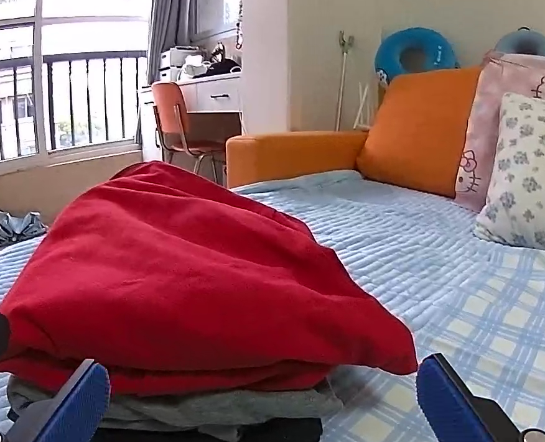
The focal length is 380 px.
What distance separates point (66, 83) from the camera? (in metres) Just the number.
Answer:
2.156
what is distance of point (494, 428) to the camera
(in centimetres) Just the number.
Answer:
6.7
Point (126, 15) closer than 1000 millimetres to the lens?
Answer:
No
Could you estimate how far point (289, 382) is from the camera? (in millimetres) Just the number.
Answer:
230
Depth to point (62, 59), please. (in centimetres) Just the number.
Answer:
207.4
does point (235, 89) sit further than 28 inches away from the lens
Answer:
Yes
